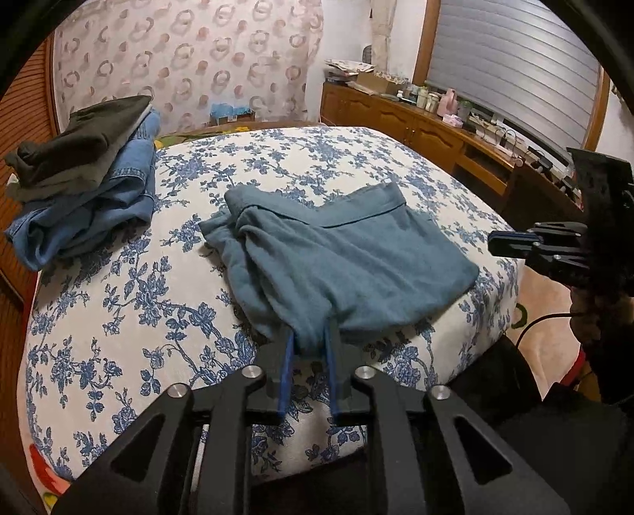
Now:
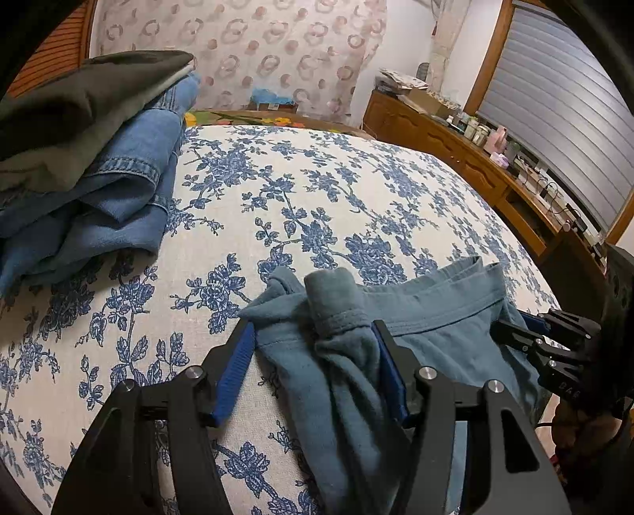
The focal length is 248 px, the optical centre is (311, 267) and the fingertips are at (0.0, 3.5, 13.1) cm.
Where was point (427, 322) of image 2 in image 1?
[324, 225]
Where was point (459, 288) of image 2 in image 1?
[354, 202]
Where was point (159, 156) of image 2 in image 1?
[144, 166]
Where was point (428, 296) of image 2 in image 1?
[325, 208]
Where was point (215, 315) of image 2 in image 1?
[186, 244]
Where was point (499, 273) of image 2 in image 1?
[396, 189]
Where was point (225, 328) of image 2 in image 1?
[192, 248]
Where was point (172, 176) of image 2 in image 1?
[153, 181]
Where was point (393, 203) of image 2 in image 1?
[313, 166]
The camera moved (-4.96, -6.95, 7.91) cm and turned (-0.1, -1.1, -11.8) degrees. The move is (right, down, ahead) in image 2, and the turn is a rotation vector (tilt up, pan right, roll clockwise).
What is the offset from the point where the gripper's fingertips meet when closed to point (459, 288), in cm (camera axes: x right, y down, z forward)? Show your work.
Match in image 1: (354, 202)
Lens distortion: too large to triangulate
Depth ≈ 16.2 cm
Right of the camera ≈ 11.2 cm
Down from the camera ≈ 1.5 cm
Offset = (right, down, depth) - fingertips = (11.2, 1.5, 16.2) - (0.0, 3.5, 13.1) = (11.2, -2.0, 3.1) cm
If I closed now, would that point be between the fingertips? no
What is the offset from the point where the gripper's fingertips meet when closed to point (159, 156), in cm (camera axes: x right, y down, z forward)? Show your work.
Match in image 1: (144, 166)
Lens distortion: too large to triangulate
Depth ≈ 12.0 cm
Right of the camera ≈ -9.4 cm
Down from the camera ≈ -6.9 cm
Offset = (right, down, depth) - fingertips = (-9.4, -6.9, 12.0) - (0.0, 3.5, 13.1) = (-9.4, -10.4, -1.1) cm
If I closed now, would that point be between the fingertips? no
